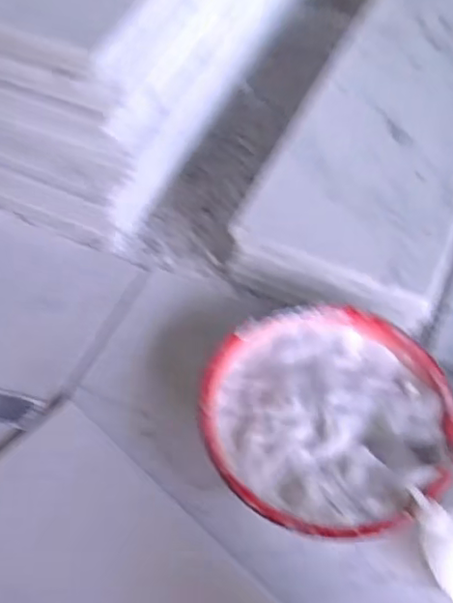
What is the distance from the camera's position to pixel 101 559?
0.371 metres

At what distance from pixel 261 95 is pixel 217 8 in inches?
6.99

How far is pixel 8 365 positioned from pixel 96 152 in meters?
0.171

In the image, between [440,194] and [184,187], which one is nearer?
[440,194]

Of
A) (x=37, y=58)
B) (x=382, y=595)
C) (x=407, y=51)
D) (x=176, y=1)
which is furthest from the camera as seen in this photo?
(x=407, y=51)

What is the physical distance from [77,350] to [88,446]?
0.089m

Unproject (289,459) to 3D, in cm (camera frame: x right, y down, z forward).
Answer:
(4.1, 10.3, 39.0)

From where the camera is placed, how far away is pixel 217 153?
64.3 cm

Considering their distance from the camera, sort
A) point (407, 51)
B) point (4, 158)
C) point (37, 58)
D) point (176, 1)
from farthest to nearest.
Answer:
point (407, 51)
point (4, 158)
point (176, 1)
point (37, 58)

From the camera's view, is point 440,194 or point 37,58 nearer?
point 37,58

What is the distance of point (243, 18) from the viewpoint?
0.603m

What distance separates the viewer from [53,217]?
0.545 meters

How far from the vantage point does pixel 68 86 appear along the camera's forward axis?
0.423 metres

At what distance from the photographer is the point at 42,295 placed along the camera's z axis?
50.5 centimetres

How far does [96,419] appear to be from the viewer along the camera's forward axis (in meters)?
0.437

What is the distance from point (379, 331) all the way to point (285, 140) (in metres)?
0.187

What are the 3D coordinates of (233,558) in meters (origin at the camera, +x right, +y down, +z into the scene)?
(0.004, 0.165, 0.378)

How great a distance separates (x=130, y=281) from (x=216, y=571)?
251 mm

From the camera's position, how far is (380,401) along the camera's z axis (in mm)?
419

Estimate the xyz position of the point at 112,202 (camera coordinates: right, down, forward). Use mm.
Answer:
(-89, -75, 490)

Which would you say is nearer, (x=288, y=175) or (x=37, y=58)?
(x=37, y=58)

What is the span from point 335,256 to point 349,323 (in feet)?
0.169

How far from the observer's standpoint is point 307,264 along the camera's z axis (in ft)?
1.546
